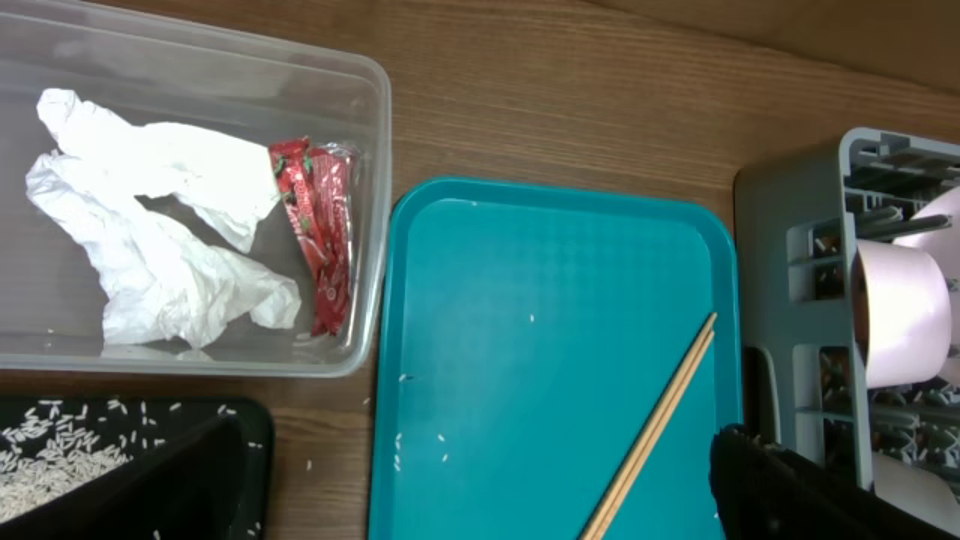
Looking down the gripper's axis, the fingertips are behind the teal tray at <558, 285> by 11.1 in.
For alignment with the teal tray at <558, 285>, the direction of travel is right.
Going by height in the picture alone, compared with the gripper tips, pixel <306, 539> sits lower.
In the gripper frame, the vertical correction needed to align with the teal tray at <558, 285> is 4.5 in down.
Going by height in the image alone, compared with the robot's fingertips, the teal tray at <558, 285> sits higher.
